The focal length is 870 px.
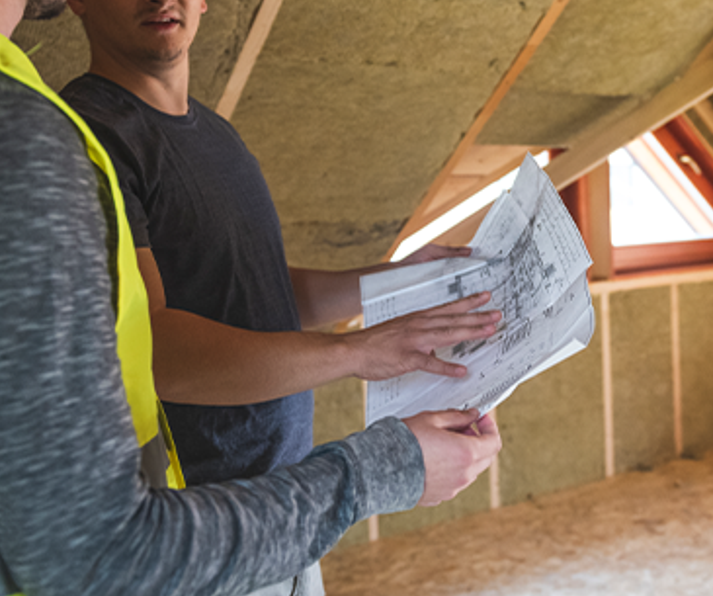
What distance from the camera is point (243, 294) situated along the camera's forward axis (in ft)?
4.12

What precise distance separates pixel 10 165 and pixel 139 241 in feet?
1.81

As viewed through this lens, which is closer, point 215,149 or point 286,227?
point 215,149

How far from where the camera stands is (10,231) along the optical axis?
0.51 m

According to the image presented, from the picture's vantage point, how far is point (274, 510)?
64 cm

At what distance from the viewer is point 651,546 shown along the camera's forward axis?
3750 millimetres

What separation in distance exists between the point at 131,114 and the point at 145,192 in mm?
136

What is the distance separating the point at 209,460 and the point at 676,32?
7.26 ft

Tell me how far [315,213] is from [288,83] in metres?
0.58

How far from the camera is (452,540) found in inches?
153

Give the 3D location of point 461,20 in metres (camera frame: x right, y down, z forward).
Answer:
(0.27, -0.72, 2.25)

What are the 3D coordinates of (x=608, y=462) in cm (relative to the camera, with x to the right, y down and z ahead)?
(131, 85, 462)

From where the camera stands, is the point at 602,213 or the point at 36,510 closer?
the point at 36,510

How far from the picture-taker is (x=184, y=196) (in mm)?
1217

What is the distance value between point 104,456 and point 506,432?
3857 millimetres

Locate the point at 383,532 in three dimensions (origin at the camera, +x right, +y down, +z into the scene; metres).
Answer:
(0.12, 1.05, 3.92)

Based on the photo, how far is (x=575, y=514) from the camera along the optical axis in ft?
13.6

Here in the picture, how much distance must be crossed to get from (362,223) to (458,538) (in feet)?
5.73

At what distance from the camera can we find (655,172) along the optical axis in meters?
4.92

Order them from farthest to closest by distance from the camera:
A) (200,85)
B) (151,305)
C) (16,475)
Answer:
(200,85)
(151,305)
(16,475)

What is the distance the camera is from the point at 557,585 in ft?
11.2

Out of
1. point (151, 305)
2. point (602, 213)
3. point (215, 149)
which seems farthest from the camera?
point (602, 213)

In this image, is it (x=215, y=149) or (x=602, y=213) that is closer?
(x=215, y=149)
